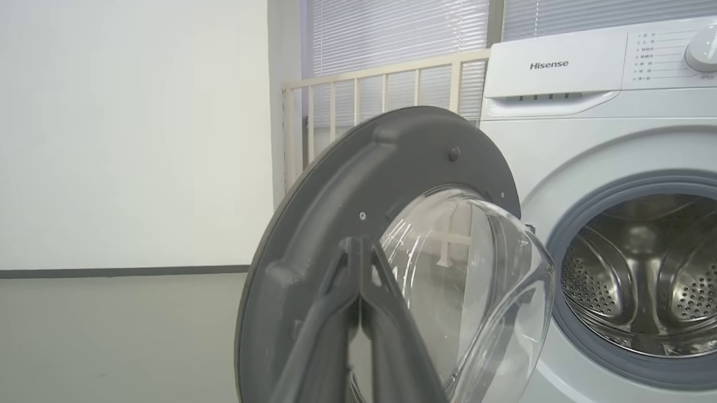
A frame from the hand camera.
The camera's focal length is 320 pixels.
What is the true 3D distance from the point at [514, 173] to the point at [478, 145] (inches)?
8.1
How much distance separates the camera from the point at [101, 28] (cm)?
134.4
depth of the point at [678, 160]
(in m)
0.423
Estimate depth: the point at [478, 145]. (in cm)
37.7
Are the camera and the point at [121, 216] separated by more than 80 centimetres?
yes
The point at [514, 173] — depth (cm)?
53.9
